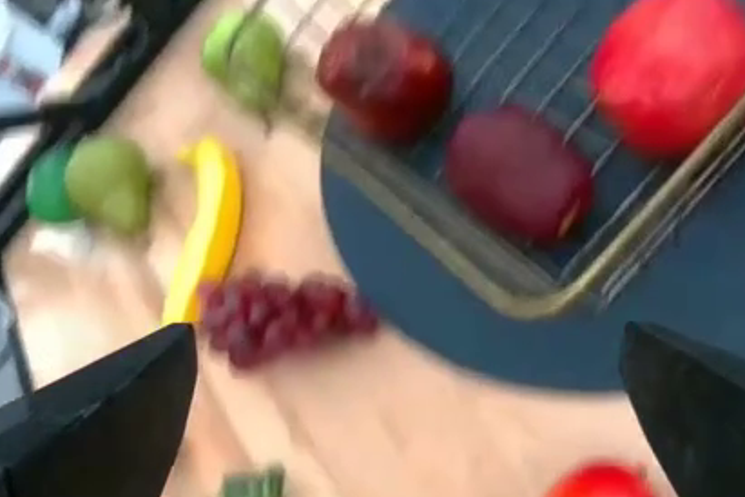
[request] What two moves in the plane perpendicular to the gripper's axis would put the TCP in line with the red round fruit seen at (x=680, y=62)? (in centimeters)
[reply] Right: 14.4 cm, up: 4.0 cm.
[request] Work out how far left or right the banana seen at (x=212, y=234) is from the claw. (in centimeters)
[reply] Left: 12.2 cm.
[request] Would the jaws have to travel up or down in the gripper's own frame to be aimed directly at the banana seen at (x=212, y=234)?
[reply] Down.
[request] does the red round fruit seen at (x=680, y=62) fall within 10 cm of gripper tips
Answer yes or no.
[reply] No.
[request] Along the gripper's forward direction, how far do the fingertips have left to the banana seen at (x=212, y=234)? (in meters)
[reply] Roughly 0.349 m.
